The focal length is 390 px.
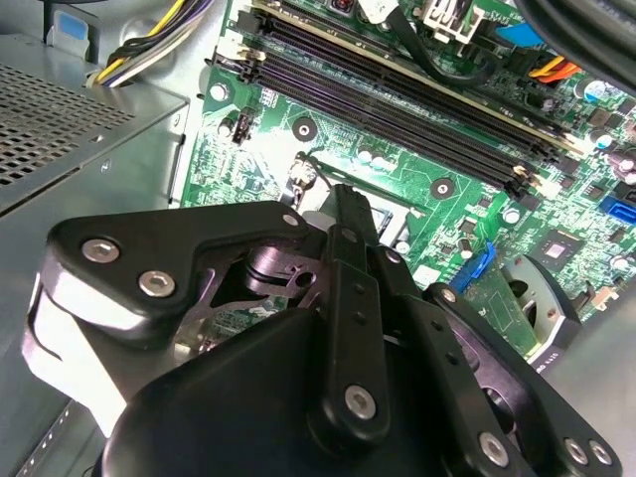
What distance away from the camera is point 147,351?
0.071 m

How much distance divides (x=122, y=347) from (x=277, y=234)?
50mm

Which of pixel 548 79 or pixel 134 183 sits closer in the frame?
pixel 548 79

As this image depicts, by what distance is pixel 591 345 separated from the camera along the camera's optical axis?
236 millimetres

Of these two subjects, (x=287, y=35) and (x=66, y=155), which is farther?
(x=287, y=35)

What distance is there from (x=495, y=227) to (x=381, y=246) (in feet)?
0.340

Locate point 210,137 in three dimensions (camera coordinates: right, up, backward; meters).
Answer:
(-0.054, 0.050, -0.198)

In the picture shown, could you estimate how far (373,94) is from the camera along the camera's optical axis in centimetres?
17.6

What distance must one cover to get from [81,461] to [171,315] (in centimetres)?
18.0

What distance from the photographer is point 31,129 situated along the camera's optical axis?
5.03 inches

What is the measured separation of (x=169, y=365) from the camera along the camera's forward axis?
0.070 m

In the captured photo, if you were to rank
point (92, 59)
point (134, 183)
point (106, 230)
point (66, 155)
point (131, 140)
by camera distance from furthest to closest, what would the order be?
point (92, 59)
point (134, 183)
point (131, 140)
point (66, 155)
point (106, 230)

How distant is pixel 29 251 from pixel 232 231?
62 mm

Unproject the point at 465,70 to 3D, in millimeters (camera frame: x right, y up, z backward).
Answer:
(64, 72, -169)

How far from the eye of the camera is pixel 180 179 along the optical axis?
0.218 meters

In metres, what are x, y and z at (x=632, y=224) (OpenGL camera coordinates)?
(0.156, 0.006, -0.193)

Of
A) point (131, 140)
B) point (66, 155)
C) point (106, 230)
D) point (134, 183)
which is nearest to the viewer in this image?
point (106, 230)

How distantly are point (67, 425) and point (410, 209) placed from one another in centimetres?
20.4

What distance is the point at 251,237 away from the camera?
10.1cm

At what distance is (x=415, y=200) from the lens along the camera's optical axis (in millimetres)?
204

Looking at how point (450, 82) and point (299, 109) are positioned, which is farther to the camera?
point (299, 109)

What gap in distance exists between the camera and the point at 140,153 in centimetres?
16.2

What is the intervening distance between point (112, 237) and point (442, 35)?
0.134 m
